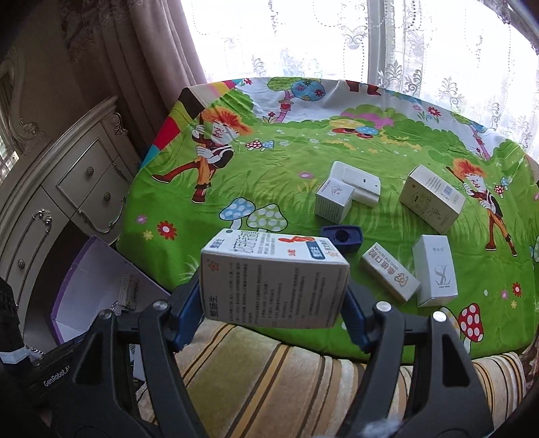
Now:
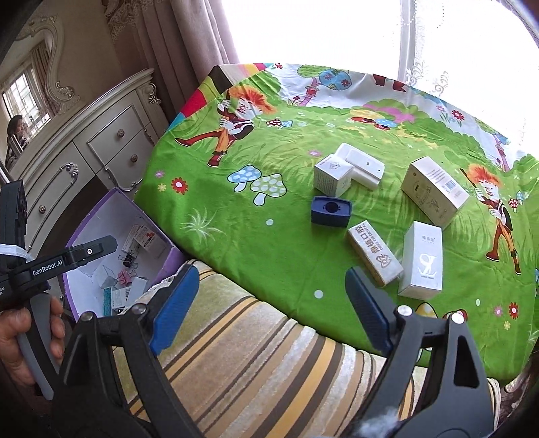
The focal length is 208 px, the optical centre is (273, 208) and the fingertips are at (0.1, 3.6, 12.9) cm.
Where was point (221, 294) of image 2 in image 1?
[250, 352]
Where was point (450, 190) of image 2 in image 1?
[449, 196]
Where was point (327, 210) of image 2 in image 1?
[338, 240]
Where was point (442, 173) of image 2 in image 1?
[438, 180]
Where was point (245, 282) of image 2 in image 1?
[268, 330]
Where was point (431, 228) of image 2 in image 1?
[438, 239]
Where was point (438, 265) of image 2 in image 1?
[450, 272]
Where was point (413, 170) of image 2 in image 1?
[411, 182]
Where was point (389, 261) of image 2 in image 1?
[406, 279]
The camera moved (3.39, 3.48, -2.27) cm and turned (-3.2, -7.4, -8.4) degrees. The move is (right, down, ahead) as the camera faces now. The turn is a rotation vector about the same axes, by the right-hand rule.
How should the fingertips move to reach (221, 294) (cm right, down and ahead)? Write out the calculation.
Same point in image 1: (250, 352)
Lens distortion: large, but it has little effect on this depth
Without the rotation = (250, 352) rotated by (3.2, 7.4, 8.4) degrees = (258, 331)
Shift in x = 258 - 221 = 37 px
Pixels from centre = 258 - 273 = -15 px
Depth = (focal length * move right - pixels from centre * move ahead) / shift = (208 * 3.39 - (-15) * (-2.27)) / 37 = (705.12 - 34.05) / 37 = 671.07 / 37 = 18.1 cm
Right of the camera ~ -4.9 cm
Down from the camera ~ 8.1 cm
From the fingertips = (right, down, depth) - fingertips = (-4.9, 8.1, 18.1) - (0.1, 3.6, 12.9) = (-5.0, 4.5, 5.2) cm
Between the fingers? no
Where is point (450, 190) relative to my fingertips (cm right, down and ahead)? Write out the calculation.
Same point in image 1: (449, 196)
Lens distortion: too large to triangulate
Depth by eye ~ 19.9 cm
Right of the camera ~ 23.7 cm
Down from the camera ~ -2.4 cm
From the fingertips = (right, down, depth) - fingertips = (23.7, -2.4, 19.9) - (0.1, 3.6, 12.9) = (23.6, -6.0, 7.0) cm
Between the fingers? no
